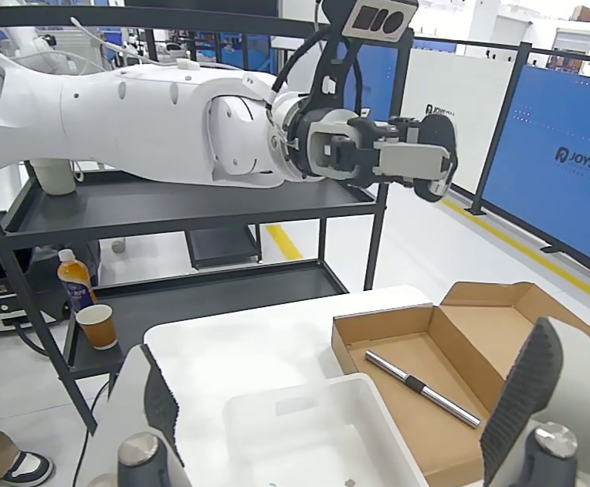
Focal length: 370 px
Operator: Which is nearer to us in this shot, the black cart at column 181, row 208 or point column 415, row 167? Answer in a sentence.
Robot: I'd say point column 415, row 167.
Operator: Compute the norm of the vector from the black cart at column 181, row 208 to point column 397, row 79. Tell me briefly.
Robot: Best guess: 502 millimeters.
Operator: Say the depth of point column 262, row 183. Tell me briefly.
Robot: Maybe 436 millimeters.
